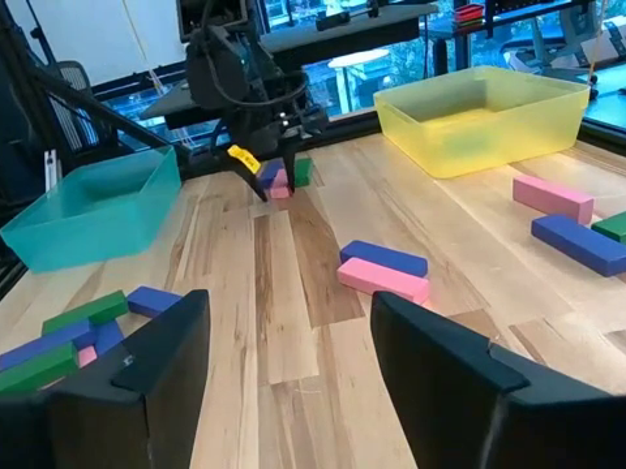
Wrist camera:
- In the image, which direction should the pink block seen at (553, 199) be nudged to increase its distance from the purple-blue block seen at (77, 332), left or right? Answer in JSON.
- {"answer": "right"}
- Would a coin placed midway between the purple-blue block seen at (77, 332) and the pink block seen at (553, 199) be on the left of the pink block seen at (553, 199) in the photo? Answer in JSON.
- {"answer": "yes"}
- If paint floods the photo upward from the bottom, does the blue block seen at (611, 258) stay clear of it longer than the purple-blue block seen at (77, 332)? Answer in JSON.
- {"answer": "yes"}
